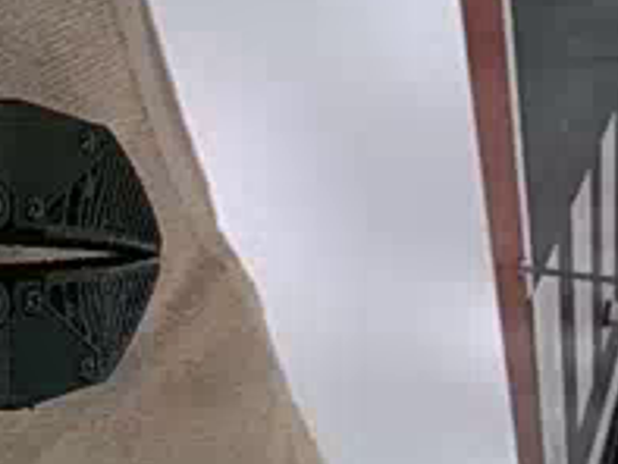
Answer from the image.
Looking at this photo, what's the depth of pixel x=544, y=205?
About 152.2 in
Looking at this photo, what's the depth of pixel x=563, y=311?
About 180.9 in
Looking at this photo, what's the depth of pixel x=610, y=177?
About 216.3 in
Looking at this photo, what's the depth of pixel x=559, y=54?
About 151.5 in
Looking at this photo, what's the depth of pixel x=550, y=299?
About 167.3 in
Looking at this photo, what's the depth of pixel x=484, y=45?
About 109.5 in
